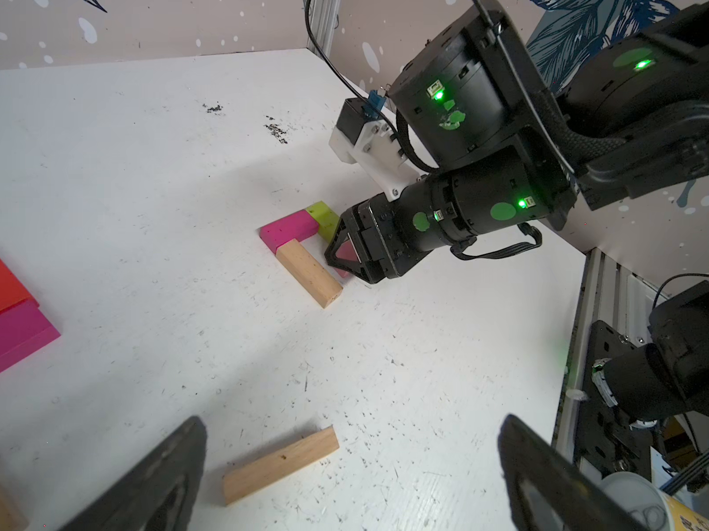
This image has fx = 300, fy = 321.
Operator: Checking: how far is the surface at (408, 294) from the magenta block at pixel (288, 227)? (Unit: millimetres)
Robot: 154 mm
Operator: Roughly how far is the surface at (335, 475) from the surface at (356, 208) in the actual scene? (Unit: millimetres)
Robot: 195 mm
Operator: Which one is deeper in the image, the surface at (335, 475) or the magenta block at pixel (288, 227)?
Robot: the magenta block at pixel (288, 227)
Operator: Does the surface at (204, 488) or the surface at (5, 213) sit farther from the camera?
Robot: the surface at (5, 213)
Operator: Which is closer to the camera if you compare the surface at (408, 294) and the surface at (356, 208)?
Robot: the surface at (356, 208)
